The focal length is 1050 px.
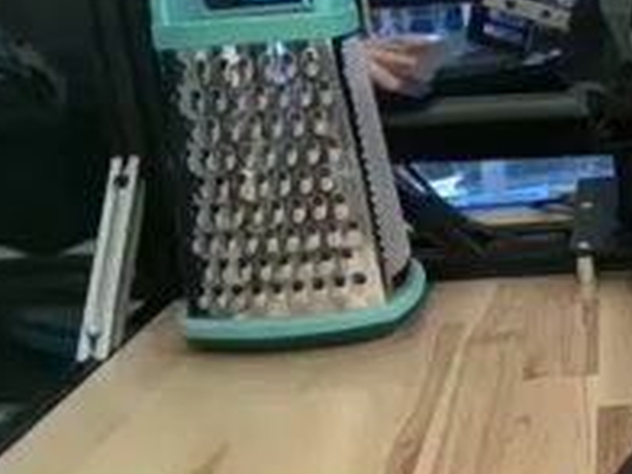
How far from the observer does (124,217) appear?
78.1 centimetres

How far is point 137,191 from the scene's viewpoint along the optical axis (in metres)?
0.793

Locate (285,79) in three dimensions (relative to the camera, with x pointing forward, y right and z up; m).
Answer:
(0.650, -0.014, 0.093)

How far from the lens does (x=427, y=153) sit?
1.116 m

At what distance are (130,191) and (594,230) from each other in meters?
0.328

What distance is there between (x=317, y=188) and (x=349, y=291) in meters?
0.067

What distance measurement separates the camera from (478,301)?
71.5 centimetres

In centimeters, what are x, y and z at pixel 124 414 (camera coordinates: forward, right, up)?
(63.8, -10.2, -10.0)

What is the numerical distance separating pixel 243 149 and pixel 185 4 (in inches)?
3.65

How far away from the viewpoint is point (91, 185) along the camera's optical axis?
878mm

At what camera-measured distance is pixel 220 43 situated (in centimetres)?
65.4

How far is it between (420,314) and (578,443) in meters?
0.223

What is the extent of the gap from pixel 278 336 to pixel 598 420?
225 mm

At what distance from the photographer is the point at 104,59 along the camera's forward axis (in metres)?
0.780

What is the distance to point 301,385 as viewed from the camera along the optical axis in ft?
2.079

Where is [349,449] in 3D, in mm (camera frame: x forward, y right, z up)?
(542, 18, -108)

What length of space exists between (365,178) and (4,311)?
33.9cm

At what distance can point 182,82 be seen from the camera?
2.222 feet
